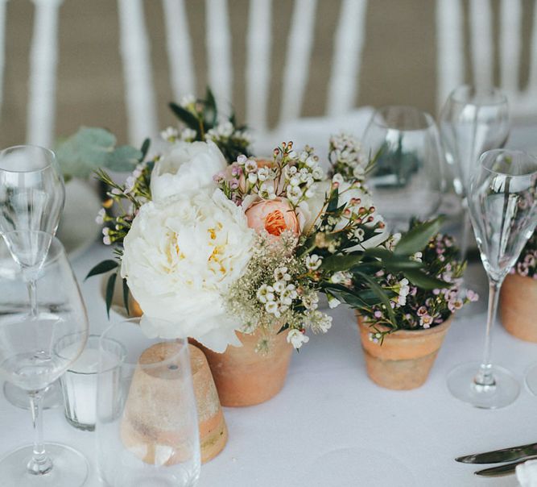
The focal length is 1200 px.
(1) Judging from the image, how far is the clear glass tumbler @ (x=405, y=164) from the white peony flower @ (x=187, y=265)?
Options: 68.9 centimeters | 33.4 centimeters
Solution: 33.4 centimeters
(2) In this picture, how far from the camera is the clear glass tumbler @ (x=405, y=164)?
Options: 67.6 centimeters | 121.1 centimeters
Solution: 121.1 centimeters
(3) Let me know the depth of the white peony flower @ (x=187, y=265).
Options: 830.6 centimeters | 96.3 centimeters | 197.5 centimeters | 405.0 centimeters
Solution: 96.3 centimeters
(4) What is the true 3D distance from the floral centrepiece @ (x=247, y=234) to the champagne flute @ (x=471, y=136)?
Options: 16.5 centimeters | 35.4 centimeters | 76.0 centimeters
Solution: 35.4 centimeters
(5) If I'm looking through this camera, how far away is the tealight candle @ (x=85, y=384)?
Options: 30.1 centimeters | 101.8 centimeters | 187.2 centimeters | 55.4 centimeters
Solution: 101.8 centimeters
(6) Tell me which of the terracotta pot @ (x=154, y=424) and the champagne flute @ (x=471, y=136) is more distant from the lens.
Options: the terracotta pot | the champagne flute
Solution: the champagne flute
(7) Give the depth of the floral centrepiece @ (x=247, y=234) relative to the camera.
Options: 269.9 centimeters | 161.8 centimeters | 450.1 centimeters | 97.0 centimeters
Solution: 97.0 centimeters
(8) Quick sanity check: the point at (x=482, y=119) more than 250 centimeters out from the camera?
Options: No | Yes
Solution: No
